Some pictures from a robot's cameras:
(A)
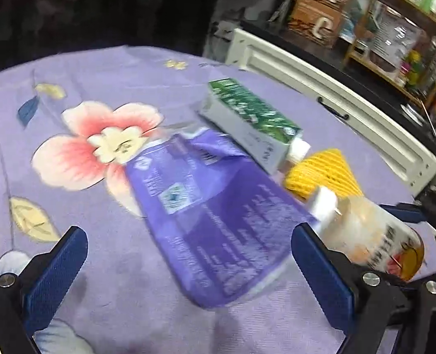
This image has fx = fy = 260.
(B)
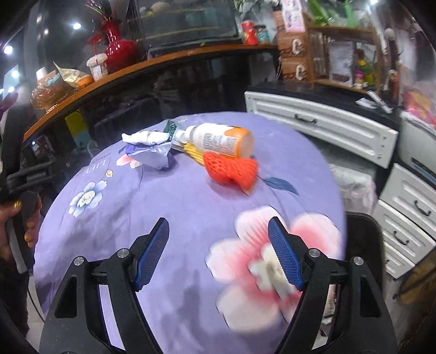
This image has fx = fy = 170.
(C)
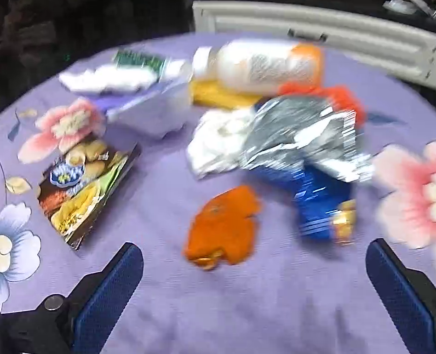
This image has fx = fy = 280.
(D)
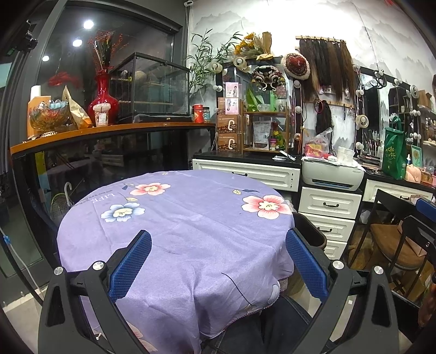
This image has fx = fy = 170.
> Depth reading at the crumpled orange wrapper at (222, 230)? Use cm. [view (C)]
18.5 cm
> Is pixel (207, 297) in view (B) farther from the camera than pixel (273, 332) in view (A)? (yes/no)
No
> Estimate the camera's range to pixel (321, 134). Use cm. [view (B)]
57.7 cm
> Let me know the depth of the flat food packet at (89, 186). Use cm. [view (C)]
22.7 cm
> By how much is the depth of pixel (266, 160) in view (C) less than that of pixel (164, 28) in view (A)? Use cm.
102.1 cm
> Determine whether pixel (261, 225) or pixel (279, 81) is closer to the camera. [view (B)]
Pixel (261, 225)
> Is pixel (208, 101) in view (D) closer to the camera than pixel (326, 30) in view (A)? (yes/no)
No
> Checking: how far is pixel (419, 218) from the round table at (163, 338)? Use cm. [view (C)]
20.5 cm
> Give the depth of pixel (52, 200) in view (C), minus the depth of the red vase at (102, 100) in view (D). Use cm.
-55.6 cm
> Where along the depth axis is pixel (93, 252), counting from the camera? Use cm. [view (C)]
20.2 cm
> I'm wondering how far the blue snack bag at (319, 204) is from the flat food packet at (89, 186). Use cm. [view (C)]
18.5 cm
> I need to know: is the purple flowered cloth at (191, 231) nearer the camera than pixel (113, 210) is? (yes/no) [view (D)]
Yes
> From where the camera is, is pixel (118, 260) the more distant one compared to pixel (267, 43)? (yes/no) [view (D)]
No
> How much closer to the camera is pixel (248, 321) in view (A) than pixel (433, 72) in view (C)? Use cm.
37.1 cm
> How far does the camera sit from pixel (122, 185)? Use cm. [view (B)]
33.3 cm
